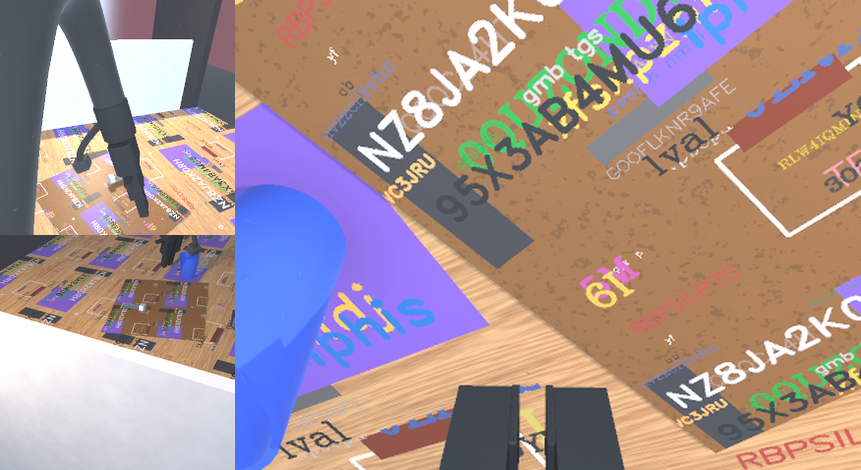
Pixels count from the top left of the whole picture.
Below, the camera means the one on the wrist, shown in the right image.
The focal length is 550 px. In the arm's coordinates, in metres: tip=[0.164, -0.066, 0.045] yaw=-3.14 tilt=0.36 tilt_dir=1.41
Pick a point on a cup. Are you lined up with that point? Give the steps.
Cup: pixel (242, 319)
Spot straight below the gripper: (546, 233)
Gap right in the picture ≈ -0.082 m
Gap up in the picture ≈ 0.014 m (measured in the arm's xy plane; from this camera angle, the point appears below the landing spot)
Picture right, in the arm's axes = (cos(yaw), sin(yaw)) = (cos(-3.14), sin(-3.14)) = (-1.000, -0.002)
Picture up, in the arm's axes = (-sin(yaw), cos(yaw)) = (0.002, -1.000)
Move = gap right × picture right + gap up × picture up = -0.082 × (-1.000, -0.002) + 0.014 × (0.002, -1.000) = (0.082, -0.014) m
New position = tip + move = (0.164, -0.066) + (0.082, -0.014) = (0.246, -0.080) m
Length of the move = √(0.082² + (-0.014)²) = 0.083 m
Lined up (within 0.02 m)? 0.083 ≥ 0.02, so no
